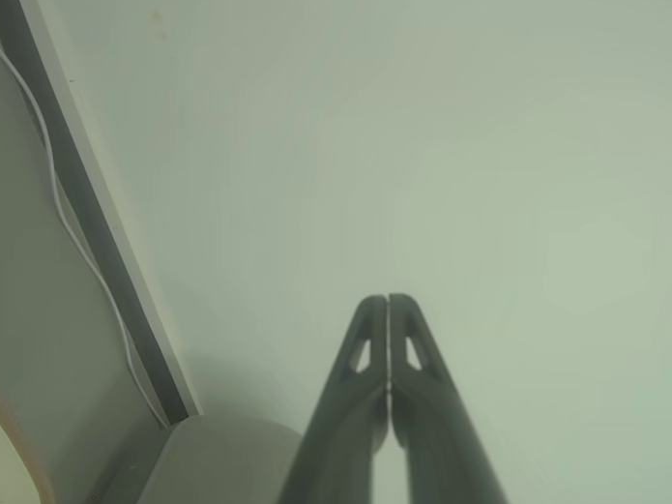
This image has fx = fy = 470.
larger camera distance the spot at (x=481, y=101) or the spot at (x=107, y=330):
the spot at (x=107, y=330)
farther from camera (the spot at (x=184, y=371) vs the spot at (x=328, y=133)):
the spot at (x=184, y=371)
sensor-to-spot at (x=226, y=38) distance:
60.5cm
